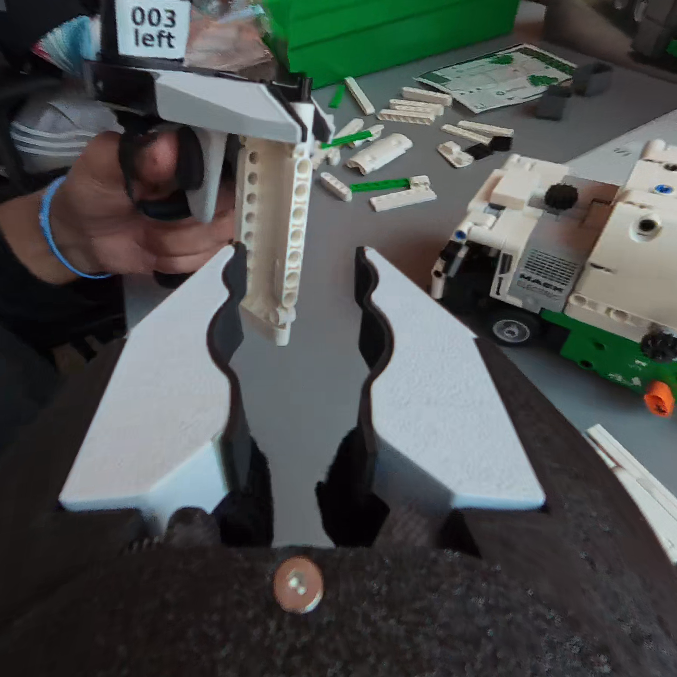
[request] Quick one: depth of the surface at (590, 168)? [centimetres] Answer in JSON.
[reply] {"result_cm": 32.1}
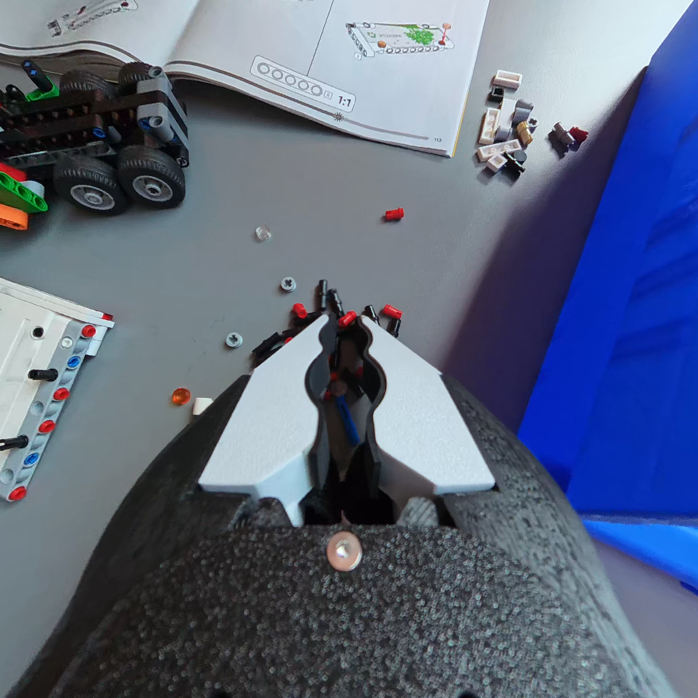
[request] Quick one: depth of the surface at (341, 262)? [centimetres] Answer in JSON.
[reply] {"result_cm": 16.3}
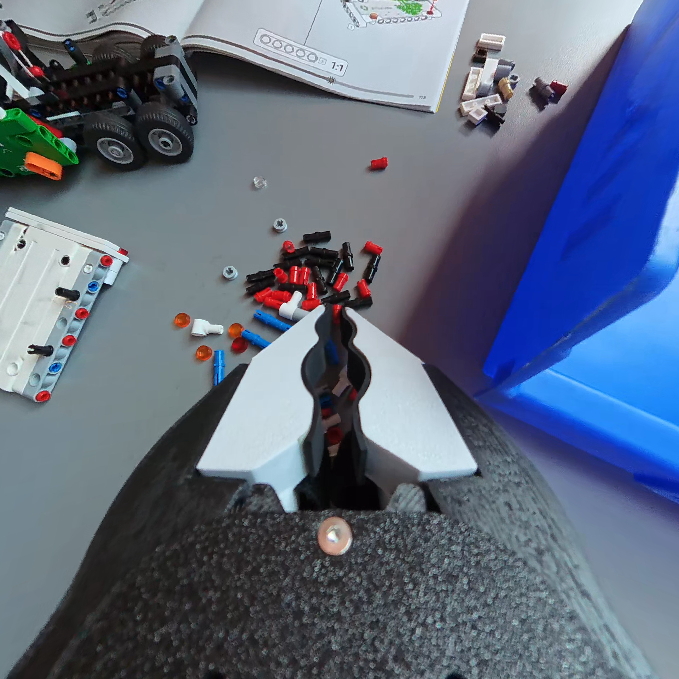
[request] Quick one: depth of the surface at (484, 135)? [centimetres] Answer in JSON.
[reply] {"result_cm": 17.7}
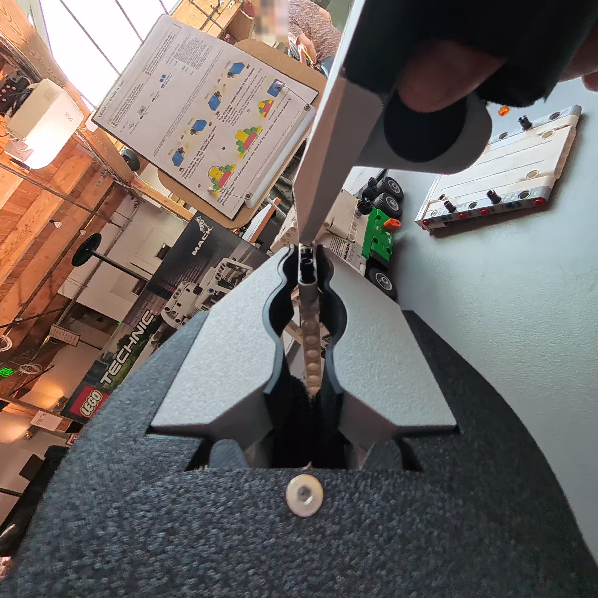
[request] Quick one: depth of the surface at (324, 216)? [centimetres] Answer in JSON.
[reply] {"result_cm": 11.7}
